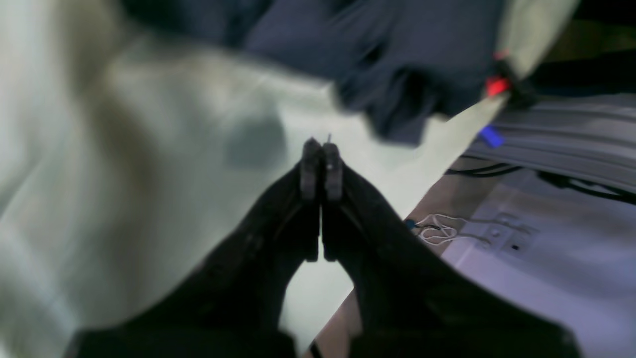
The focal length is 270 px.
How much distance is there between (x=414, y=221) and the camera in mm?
1230

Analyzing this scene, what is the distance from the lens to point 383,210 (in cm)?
7.8

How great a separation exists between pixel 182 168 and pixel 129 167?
0.026 metres

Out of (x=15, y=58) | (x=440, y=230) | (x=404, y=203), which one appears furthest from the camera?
(x=440, y=230)

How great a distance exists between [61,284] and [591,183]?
455mm

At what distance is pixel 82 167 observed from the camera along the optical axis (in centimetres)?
13.8

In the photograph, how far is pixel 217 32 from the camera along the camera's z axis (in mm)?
136

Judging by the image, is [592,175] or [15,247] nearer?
[15,247]

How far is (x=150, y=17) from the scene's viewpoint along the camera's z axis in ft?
0.420

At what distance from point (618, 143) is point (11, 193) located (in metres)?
0.450

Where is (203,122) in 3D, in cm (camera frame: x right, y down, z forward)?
(-6.8, -3.4, 15.4)

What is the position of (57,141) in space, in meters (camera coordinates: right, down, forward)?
(-0.131, -0.020, 0.131)

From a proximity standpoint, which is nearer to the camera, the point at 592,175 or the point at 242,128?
the point at 242,128

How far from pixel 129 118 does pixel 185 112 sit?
0.027 m

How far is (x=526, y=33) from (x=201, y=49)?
271 millimetres

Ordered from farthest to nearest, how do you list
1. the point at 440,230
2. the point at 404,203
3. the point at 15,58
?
the point at 440,230
the point at 404,203
the point at 15,58

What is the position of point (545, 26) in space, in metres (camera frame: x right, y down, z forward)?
(0.206, -0.144, 0.245)

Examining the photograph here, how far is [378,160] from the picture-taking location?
20.6 centimetres

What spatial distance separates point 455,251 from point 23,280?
4.963 ft

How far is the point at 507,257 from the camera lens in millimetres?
1203

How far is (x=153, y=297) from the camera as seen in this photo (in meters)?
0.171

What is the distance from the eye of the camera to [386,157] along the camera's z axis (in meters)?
0.208

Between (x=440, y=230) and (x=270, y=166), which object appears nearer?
(x=270, y=166)
